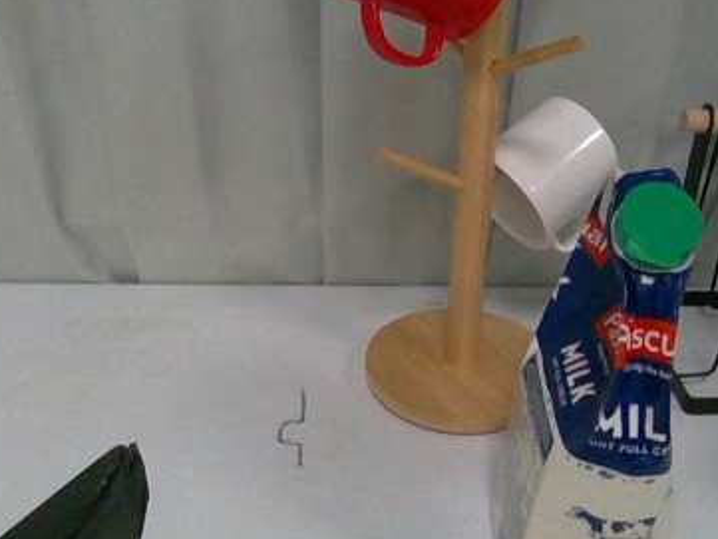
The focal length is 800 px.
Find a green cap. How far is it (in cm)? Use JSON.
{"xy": [659, 219], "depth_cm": 28.3}
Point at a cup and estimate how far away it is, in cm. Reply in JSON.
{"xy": [557, 156], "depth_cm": 45.9}
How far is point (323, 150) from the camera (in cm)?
54.0
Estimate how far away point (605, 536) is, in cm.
33.1
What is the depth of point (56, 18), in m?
0.500
